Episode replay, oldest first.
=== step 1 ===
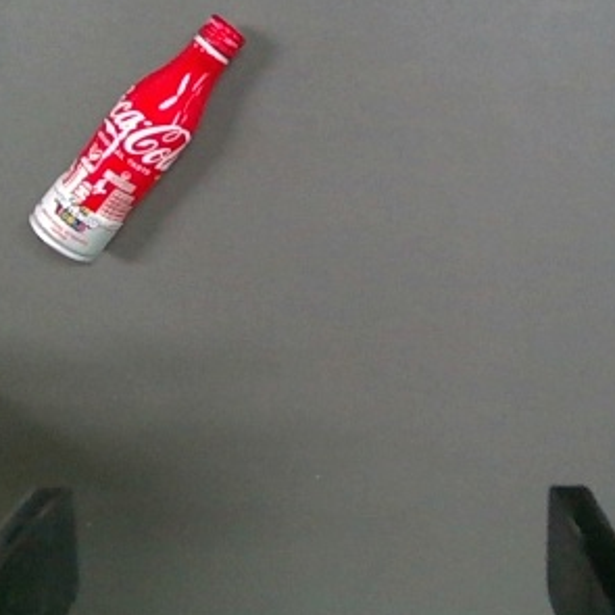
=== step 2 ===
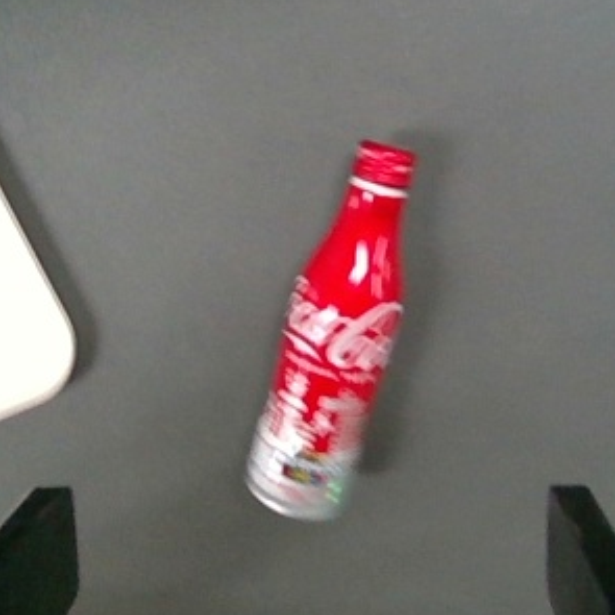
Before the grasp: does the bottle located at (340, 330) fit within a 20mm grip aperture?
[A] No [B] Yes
A

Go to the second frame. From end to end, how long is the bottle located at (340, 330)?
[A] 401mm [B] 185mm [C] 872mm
B

